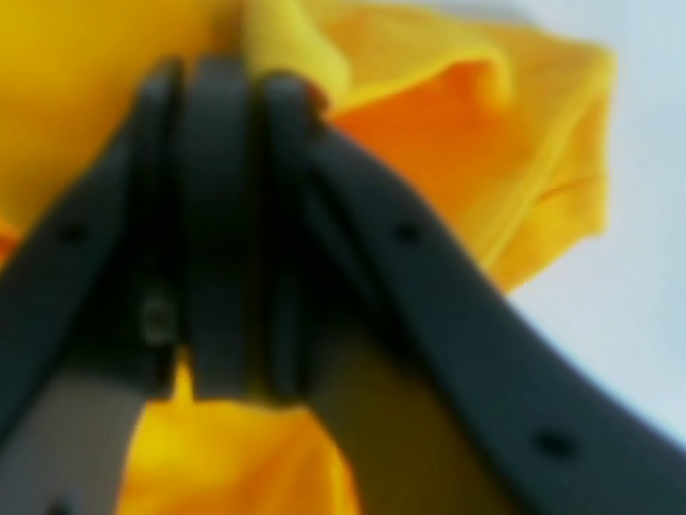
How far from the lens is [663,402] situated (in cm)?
23.5

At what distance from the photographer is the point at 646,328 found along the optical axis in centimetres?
23.5

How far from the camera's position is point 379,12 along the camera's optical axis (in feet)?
0.716

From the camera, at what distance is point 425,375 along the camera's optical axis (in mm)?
69

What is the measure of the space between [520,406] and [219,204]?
0.136 feet

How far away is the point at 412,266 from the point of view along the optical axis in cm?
7.9

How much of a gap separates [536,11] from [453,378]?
18.2 cm

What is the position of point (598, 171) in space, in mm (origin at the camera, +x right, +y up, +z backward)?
(68, 24, -229)

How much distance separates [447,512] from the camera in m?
0.070

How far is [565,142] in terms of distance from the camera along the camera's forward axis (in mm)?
222

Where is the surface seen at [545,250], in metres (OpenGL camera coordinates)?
(0.053, 0.003, -0.228)

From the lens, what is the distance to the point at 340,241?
0.281 ft

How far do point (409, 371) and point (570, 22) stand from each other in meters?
0.180

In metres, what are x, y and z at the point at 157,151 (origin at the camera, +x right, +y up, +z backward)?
(-0.022, 0.013, -0.094)

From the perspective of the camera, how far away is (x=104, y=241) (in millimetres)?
80
